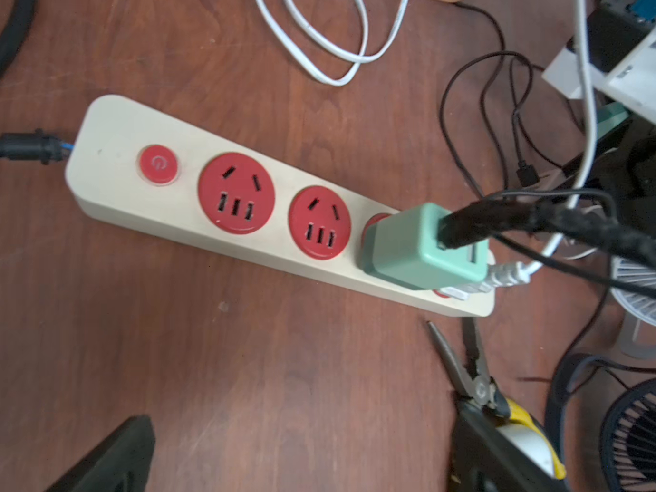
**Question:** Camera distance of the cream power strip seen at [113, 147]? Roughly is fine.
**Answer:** About 0.12 metres.

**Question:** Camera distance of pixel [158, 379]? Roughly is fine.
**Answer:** About 0.14 metres.

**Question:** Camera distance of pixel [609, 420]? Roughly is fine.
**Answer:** About 0.27 metres.

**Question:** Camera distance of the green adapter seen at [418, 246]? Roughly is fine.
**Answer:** About 0.14 metres.

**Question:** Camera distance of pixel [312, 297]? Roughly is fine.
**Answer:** About 0.18 metres.

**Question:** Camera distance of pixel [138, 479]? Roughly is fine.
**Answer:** About 0.08 metres.

